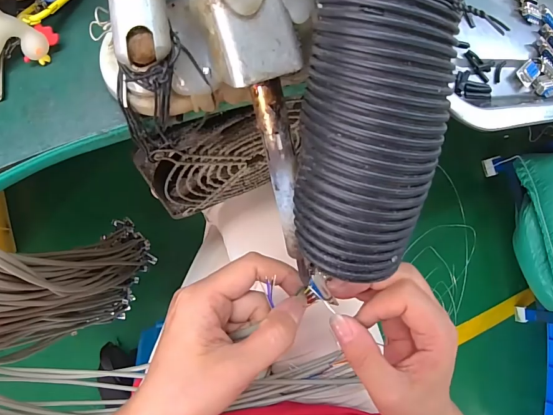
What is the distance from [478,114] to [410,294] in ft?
0.342

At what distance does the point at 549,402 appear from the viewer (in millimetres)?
1024

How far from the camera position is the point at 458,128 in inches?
42.47

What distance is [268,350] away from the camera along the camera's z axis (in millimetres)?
178

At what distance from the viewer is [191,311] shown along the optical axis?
0.187 m

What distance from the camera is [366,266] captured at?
0.141m

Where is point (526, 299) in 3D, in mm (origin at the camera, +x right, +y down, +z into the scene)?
(814, 265, 1011)

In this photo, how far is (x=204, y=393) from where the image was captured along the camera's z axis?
0.567ft

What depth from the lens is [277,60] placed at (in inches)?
5.20

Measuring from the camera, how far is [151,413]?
176 mm

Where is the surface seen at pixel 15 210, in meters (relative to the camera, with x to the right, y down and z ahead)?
(-0.717, -0.005, 0.884)

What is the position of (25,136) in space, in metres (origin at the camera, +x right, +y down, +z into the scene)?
(-0.119, -0.037, 0.154)

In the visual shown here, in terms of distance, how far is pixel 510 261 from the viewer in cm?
104.6
